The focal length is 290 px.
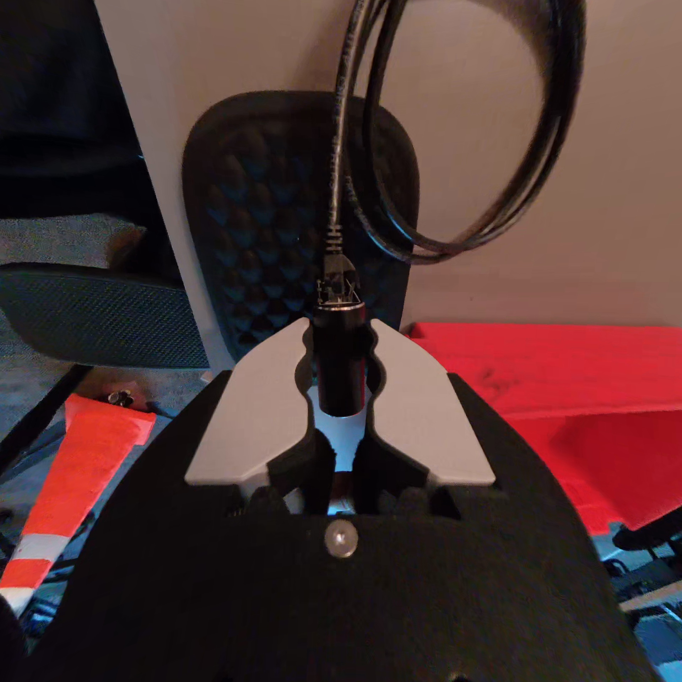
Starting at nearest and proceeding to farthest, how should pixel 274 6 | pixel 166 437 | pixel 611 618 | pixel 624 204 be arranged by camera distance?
pixel 611 618 → pixel 166 437 → pixel 274 6 → pixel 624 204

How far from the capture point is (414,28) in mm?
127

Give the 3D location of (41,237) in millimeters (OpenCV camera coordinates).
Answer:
(-856, -294, 817)

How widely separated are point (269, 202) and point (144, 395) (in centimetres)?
134.4

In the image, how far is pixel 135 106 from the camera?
0.428 feet

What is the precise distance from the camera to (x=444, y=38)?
130mm

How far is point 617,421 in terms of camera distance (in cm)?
31.6

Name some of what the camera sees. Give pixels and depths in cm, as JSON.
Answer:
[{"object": "black switch", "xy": [339, 369], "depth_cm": 13.1}, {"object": "orange-and-white cone", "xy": [81, 461], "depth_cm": 104.8}, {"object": "pale wall", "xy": [517, 276], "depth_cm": 21.5}, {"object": "black plug", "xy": [335, 273], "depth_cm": 11.9}]

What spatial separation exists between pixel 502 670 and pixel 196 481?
5.9 cm

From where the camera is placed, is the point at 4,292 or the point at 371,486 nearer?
the point at 371,486

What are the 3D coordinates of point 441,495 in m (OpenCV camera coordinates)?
(0.022, 0.034, 0.063)

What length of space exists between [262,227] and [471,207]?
5.05 inches

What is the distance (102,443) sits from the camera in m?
1.104

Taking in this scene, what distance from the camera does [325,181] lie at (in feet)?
0.469

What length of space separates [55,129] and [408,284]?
0.224 m

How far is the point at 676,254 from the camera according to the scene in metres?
0.221

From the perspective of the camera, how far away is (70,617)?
0.044 metres

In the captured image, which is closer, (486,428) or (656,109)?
(486,428)
